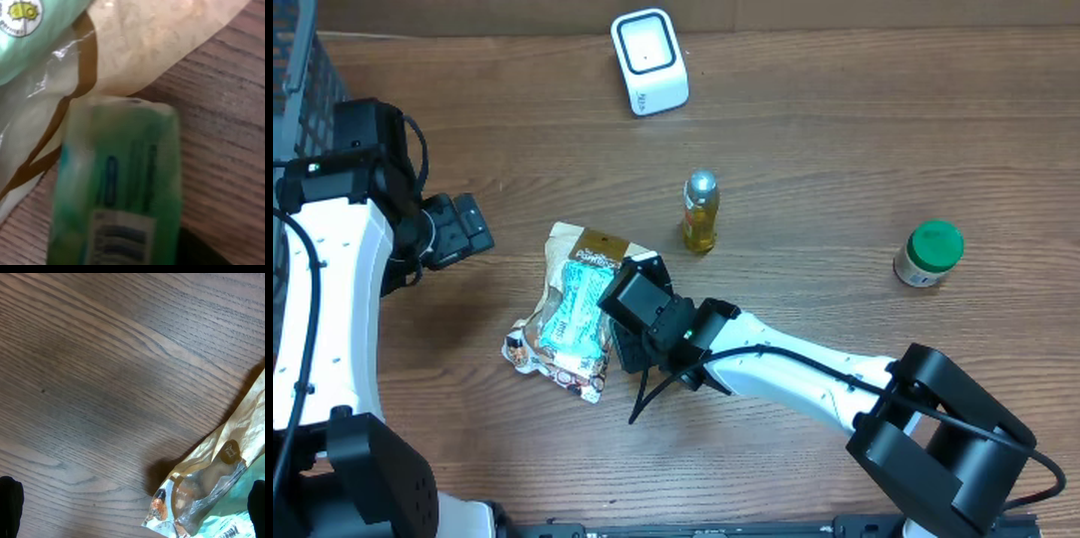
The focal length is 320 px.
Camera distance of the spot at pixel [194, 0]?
10.6 centimetres
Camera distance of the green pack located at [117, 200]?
8.1 centimetres
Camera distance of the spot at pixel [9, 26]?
7.6 centimetres
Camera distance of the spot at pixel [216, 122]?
12.1 centimetres
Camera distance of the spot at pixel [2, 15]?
7.5 centimetres
